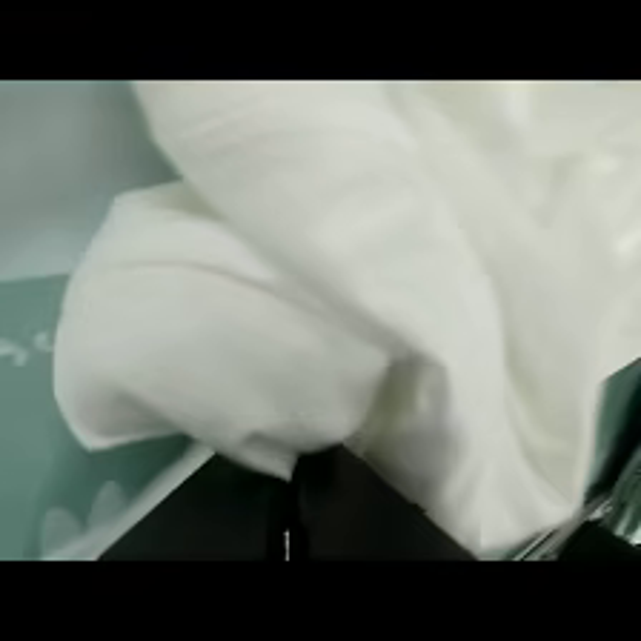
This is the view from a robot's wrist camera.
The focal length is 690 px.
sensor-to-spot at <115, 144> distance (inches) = 7
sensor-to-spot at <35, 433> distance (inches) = 8
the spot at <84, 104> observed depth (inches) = 7
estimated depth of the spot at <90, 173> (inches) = 7
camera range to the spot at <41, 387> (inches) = 8
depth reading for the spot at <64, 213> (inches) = 7
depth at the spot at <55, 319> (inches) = 8
